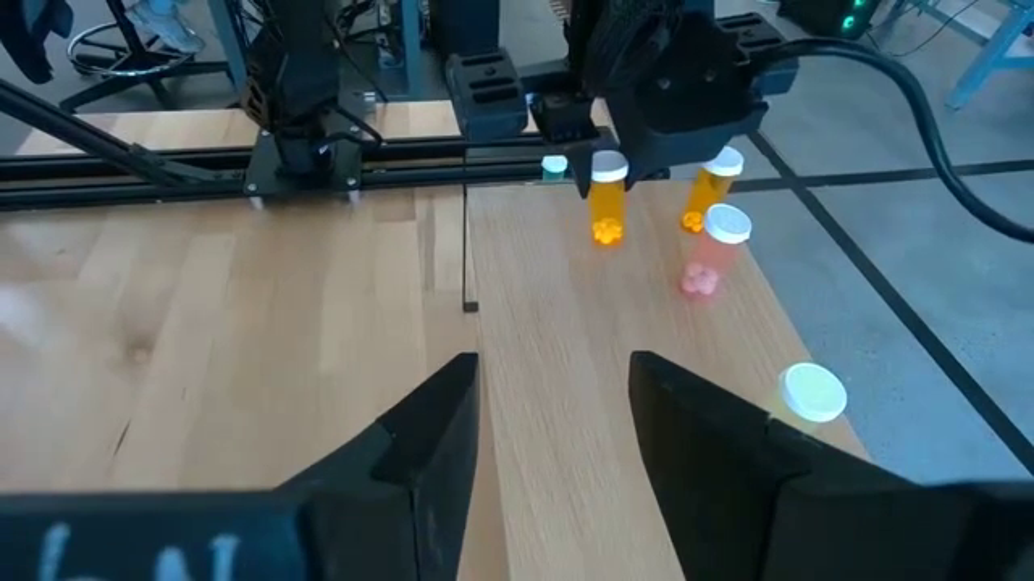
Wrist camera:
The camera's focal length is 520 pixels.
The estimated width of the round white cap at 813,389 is 1.1 inches.
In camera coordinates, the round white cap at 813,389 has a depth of 8.7 inches.
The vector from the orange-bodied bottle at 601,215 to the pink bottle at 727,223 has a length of 3.5 inches.
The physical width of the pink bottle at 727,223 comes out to 0.9 inches.
